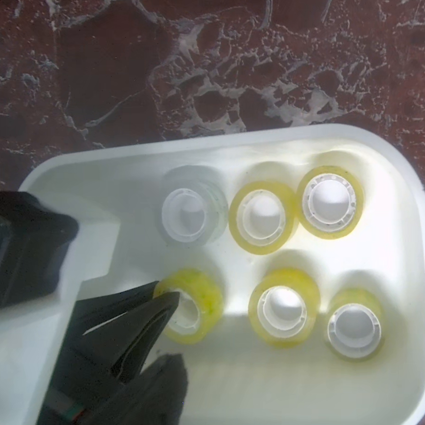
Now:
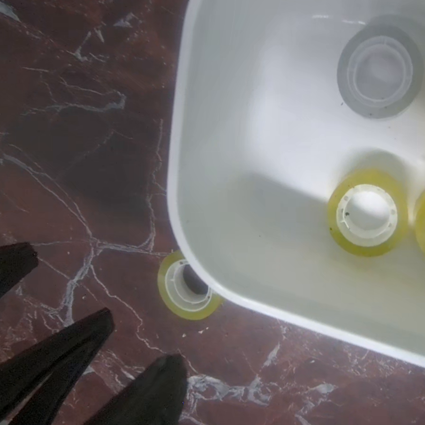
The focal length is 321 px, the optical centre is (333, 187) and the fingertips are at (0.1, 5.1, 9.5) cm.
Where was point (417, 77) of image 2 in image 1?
[213, 209]
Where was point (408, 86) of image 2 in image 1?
[208, 219]
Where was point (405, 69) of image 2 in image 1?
[203, 206]
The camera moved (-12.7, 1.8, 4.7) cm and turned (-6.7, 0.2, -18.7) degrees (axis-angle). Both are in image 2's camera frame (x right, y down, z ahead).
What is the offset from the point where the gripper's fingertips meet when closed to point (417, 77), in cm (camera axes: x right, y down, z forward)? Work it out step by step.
Match in image 1: (213, 209)
Lens distortion: small
Without the rotation = (213, 209) rotated by (6.7, -0.2, 18.7) degrees = (216, 132)
Parallax in x = 216 - 417 = -201 px
Pixels from centre = 216 - 333 = -117 px
Depth = (focal length * move right - pixels from centre * move ahead) / parallax = (321 * (-12.7) - (-117) * 4.7) / (-201) = (-4076.7 - (-549.9)) / (-201) = -3526.8 / (-201) = 17.5 cm
Right of the camera ≈ 4.6 cm
Down from the camera ≈ -5.6 cm
Offset = (right, down, depth) - fingertips = (4.6, -5.6, 17.5) - (0.1, 5.1, 9.5) = (4.5, -10.7, 8.0) cm
Would closing now pinch that exact spot? no
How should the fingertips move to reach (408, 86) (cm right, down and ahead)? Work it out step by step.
Match in image 1: (208, 219)
Lens distortion: small
Without the rotation = (208, 219) rotated by (6.7, -0.2, 18.7) degrees = (209, 140)
Parallax in x = 209 - 408 = -199 px
Pixels from centre = 209 - 333 = -124 px
Depth = (focal length * move right - pixels from centre * move ahead) / parallax = (321 * (-12.7) - (-124) * 4.7) / (-199) = (-4076.7 - (-582.8)) / (-199) = -3493.9 / (-199) = 17.6 cm
Right of the camera ≈ 4.1 cm
Down from the camera ≈ -5.2 cm
Offset = (right, down, depth) - fingertips = (4.1, -5.2, 17.6) - (0.1, 5.1, 9.5) = (4.0, -10.3, 8.1) cm
Would closing now pinch that exact spot? no
